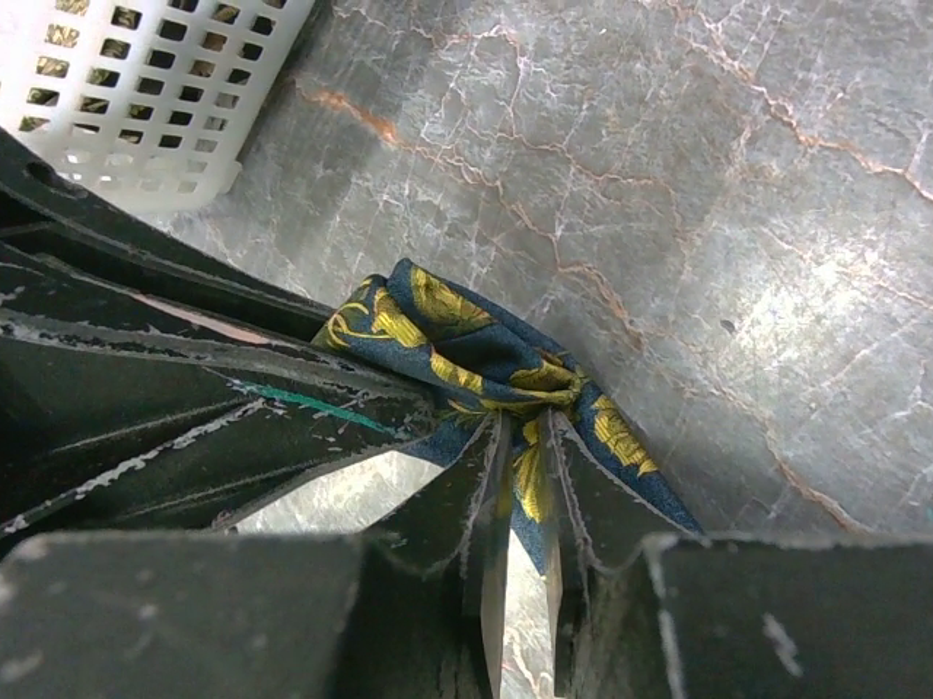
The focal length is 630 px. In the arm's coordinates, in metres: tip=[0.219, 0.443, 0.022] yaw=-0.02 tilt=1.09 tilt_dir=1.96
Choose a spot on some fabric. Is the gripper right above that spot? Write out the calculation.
Fabric: at (413, 324)
Going straight down, the gripper lands at: (525, 422)
Gap right in the image ≈ -0.001 m
Gap up in the image ≈ 0.020 m
Image right, in the arm's axes = (cos(yaw), sin(yaw)) = (cos(-0.02), sin(-0.02)) = (1.000, -0.020)
Image up, in the arm's axes = (-sin(yaw), cos(yaw)) = (0.020, 1.000)
Move = gap right · image right + gap up · image up = -0.001 · (1.000, -0.020) + 0.020 · (0.020, 1.000) = (-0.001, 0.020) m
Target = tip + move = (0.219, 0.443) + (-0.001, 0.020) = (0.218, 0.463) m
Length of the move = √((-0.001)² + 0.020²) = 0.02002 m
Lined up (within 0.02 m)? 0.02002 ≥ 0.02, so no
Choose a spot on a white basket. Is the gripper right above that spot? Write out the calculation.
White basket: at (129, 105)
Going straight down, the gripper lands at: (525, 422)
Gap right in the image ≈ -0.128 m
Gap up in the image ≈ 0.097 m
Image right, in the arm's axes = (cos(yaw), sin(yaw)) = (cos(-0.02), sin(-0.02)) = (1.000, -0.020)
Image up, in the arm's axes = (-sin(yaw), cos(yaw)) = (0.020, 1.000)
Move = gap right · image right + gap up · image up = -0.128 · (1.000, -0.020) + 0.097 · (0.020, 1.000) = (-0.126, 0.100) m
Target = tip + move = (0.219, 0.443) + (-0.126, 0.100) = (0.093, 0.543) m
Length of the move = √((-0.126)² + 0.100²) = 0.161 m
Lined up (within 0.02 m)? 0.161 ≥ 0.02, so no
